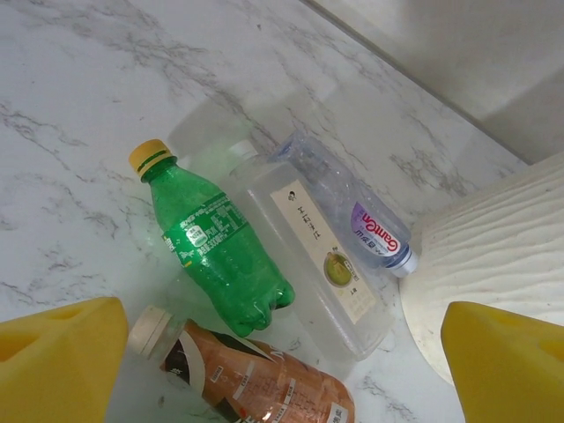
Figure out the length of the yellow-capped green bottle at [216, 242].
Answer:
~16.0 cm
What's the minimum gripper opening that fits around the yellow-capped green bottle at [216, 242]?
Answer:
~5.4 cm
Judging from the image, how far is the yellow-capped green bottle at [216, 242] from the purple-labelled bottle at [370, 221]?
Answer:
~15.6 cm
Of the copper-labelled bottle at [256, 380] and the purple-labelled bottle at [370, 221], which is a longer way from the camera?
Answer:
The purple-labelled bottle
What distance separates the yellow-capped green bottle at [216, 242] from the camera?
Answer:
~23.8 cm
